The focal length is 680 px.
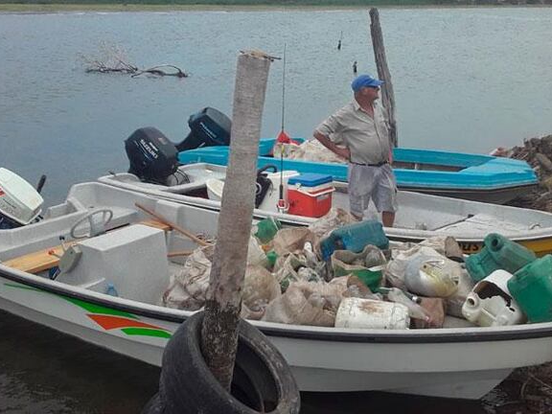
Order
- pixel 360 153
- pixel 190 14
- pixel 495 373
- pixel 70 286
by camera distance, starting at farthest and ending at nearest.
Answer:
pixel 190 14 → pixel 360 153 → pixel 70 286 → pixel 495 373

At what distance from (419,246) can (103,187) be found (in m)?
3.96

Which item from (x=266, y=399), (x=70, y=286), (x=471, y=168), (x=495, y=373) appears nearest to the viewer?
(x=266, y=399)

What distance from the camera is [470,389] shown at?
476cm

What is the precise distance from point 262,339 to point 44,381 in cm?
301

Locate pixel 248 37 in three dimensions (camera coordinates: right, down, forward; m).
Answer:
(-1.51, -9.43, 37.95)

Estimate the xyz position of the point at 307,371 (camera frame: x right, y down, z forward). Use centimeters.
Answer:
(22, 116, 480)

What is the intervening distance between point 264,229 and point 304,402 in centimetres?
167

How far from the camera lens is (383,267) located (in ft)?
16.7

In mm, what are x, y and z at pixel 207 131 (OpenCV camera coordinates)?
(-1032, -1137, 10319)

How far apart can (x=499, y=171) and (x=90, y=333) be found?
5.63 m

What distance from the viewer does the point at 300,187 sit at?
738 centimetres

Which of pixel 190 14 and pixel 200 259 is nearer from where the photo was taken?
pixel 200 259

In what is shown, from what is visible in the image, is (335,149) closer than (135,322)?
No

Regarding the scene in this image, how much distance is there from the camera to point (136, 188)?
7766 millimetres

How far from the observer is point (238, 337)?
3272 millimetres

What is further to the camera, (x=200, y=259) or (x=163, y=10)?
(x=163, y=10)

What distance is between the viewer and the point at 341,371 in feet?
15.4

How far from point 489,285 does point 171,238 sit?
341 cm

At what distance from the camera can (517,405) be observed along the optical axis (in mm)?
4801

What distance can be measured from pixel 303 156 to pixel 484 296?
17.9ft

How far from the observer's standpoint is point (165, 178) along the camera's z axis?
27.4 feet

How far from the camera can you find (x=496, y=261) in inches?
188
